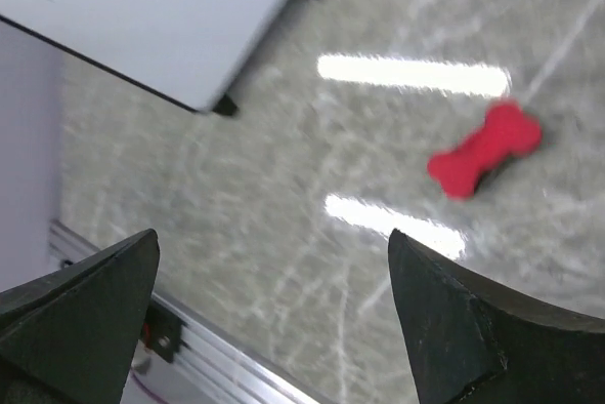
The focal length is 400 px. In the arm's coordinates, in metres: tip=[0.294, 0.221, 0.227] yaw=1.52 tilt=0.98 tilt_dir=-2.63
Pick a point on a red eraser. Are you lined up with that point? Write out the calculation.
Red eraser: at (510, 132)
Where the gripper would land if lowered straight down: (450, 192)
Gap right in the picture ≈ 0.045 m
Gap up in the picture ≈ 0.044 m
Picture right, in the arm's axes = (cos(yaw), sin(yaw)) = (cos(1.52), sin(1.52)) = (0.051, 0.999)
Picture up, in the arm's axes = (-sin(yaw), cos(yaw)) = (-0.999, 0.051)
Move = gap right × picture right + gap up × picture up = 0.045 × (0.051, 0.999) + 0.044 × (-0.999, 0.051) = (-0.042, 0.047) m
New position = tip + move = (0.294, 0.221) + (-0.042, 0.047) = (0.252, 0.268) m
Length of the move = √((-0.042)² + 0.047²) = 0.063 m
Lined up (within 0.02 m)? 0.063 ≥ 0.02, so no
